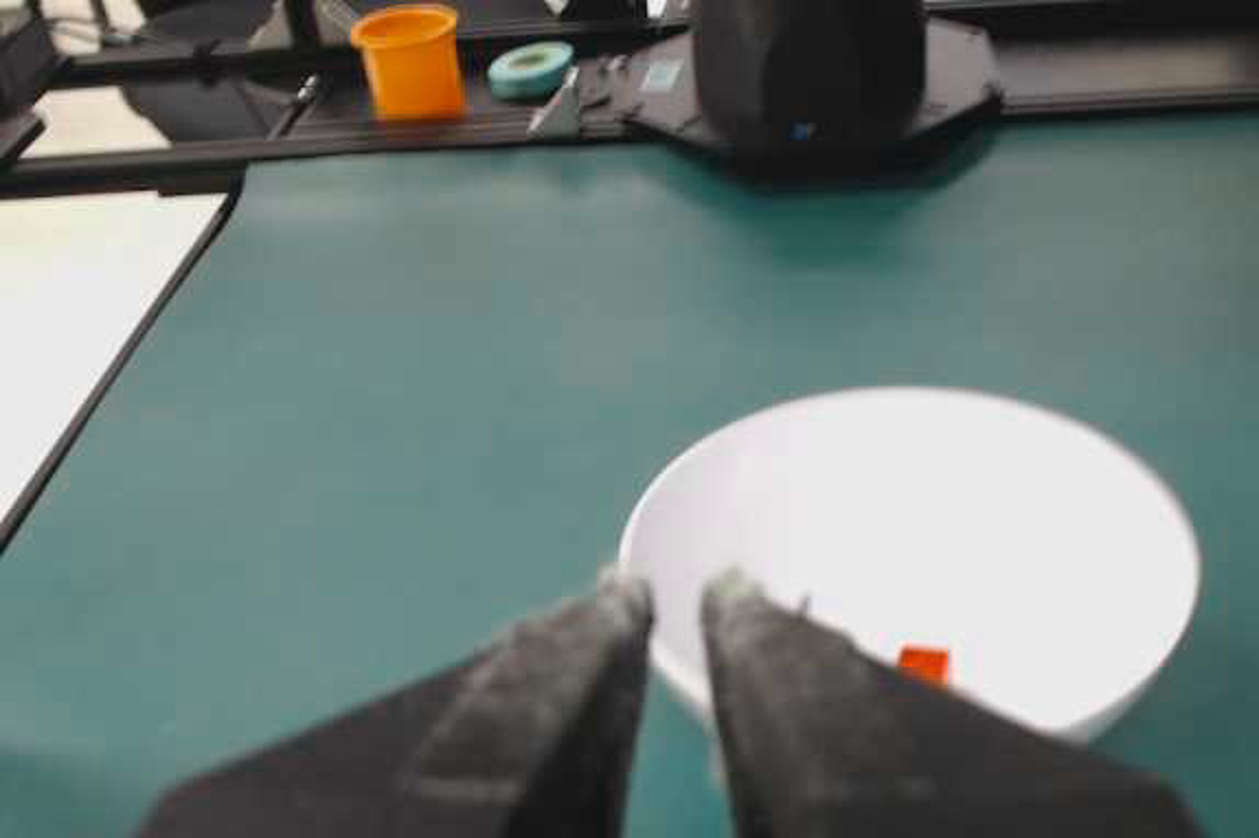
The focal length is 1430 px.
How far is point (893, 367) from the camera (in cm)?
57.7
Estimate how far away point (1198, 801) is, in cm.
39.1
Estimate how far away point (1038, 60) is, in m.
0.834
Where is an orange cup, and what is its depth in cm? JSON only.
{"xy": [406, 42], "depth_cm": 76.9}
